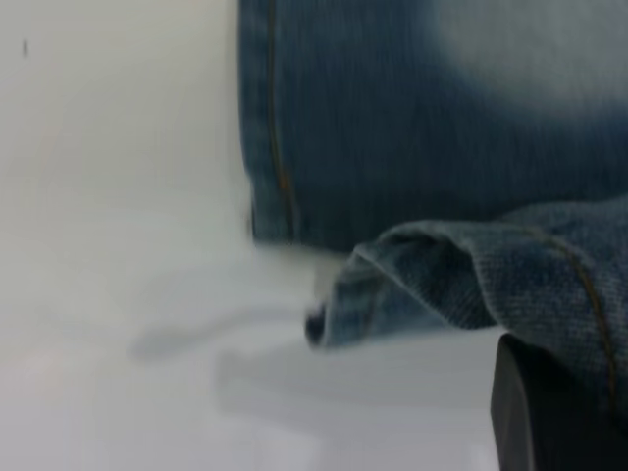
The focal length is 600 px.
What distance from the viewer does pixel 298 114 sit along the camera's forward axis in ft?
0.77

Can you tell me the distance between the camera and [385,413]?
0.753ft

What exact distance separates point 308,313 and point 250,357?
28mm

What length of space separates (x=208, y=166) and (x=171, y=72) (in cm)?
4.3

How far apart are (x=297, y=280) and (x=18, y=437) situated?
0.382 feet

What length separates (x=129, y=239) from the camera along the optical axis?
0.23 meters

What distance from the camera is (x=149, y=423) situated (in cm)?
22.4

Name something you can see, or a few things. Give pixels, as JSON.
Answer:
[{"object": "lifted leg cuff", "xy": [461, 276]}]

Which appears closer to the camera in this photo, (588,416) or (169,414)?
(588,416)

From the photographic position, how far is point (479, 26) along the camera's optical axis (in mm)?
232

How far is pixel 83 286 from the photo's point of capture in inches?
9.05

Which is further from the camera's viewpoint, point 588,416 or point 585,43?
point 585,43

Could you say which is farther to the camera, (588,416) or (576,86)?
(576,86)

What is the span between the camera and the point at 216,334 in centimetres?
23.0

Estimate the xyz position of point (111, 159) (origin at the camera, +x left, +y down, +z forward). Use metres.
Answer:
(0.082, -0.033, 0.239)

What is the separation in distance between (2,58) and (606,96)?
23.5cm

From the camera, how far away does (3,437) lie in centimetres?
22.0

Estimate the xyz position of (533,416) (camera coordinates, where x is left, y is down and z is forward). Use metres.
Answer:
(-0.033, 0.027, 0.095)
